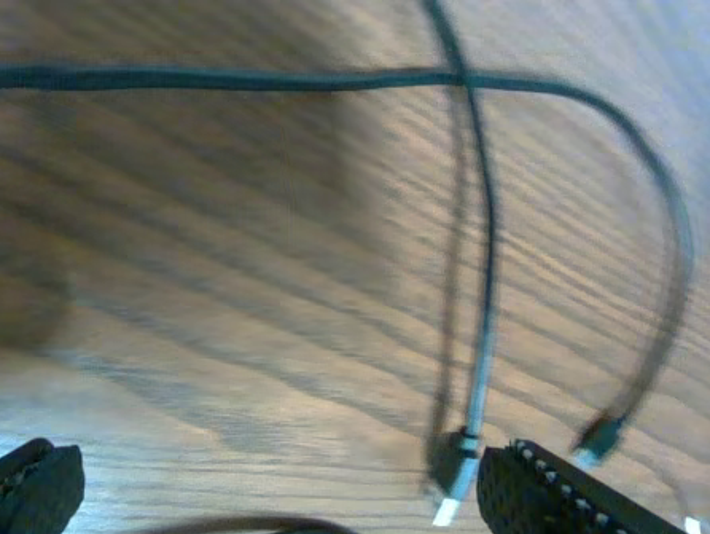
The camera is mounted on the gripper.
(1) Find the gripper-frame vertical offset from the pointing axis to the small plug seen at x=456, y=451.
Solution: 70 millimeters down
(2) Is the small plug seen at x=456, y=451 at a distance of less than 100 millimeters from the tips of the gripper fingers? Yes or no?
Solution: no
